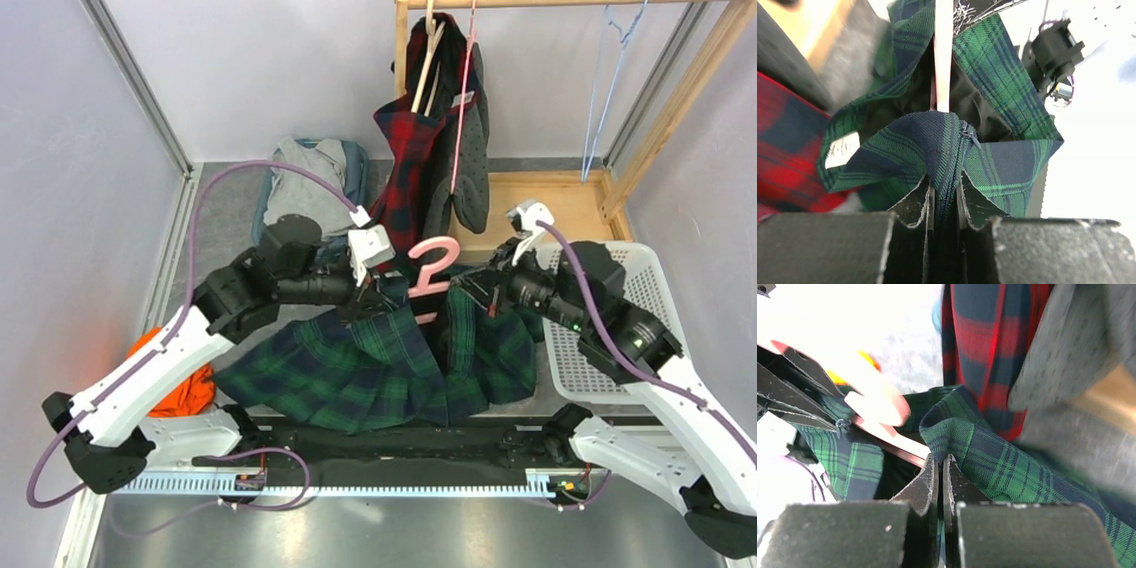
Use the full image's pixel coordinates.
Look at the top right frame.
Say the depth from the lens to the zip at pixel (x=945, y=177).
About 10.3 cm
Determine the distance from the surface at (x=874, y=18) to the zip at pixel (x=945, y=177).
About 52.8 cm
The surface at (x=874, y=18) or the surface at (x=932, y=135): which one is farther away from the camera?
The surface at (x=874, y=18)
